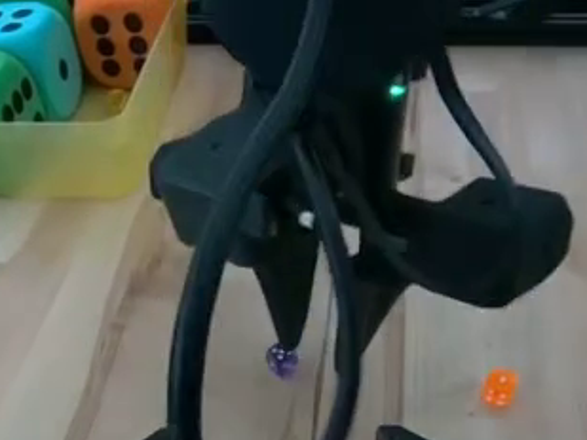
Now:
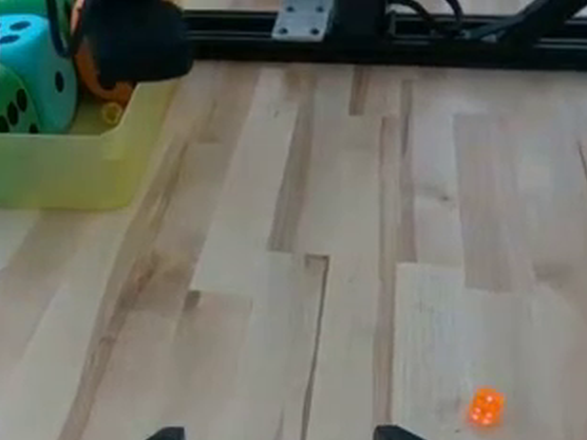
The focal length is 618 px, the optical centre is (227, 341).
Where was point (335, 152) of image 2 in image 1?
hidden
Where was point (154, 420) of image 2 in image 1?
[163, 406]
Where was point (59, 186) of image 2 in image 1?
[65, 174]
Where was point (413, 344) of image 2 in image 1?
[424, 326]
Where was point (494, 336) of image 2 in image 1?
[507, 317]
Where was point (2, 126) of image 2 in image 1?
[7, 114]
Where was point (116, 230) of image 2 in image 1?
[123, 217]
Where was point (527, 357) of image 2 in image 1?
[540, 337]
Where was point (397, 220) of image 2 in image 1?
hidden
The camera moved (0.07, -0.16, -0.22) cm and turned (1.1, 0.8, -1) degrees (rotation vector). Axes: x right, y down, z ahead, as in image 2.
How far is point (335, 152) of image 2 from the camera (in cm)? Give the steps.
Match in image 1: hidden, so can't triangulate
Depth by eye: about 49.4 cm
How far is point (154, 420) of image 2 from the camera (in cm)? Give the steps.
Match in image 1: (163, 406)
Lens distortion: small
With the camera's turn undone = (163, 406) rotated by (-1.1, -0.8, 1) degrees = (153, 417)
Parallax in y = 417 - 420 = -3 px, too small to triangulate
Depth by eye: about 33.6 cm
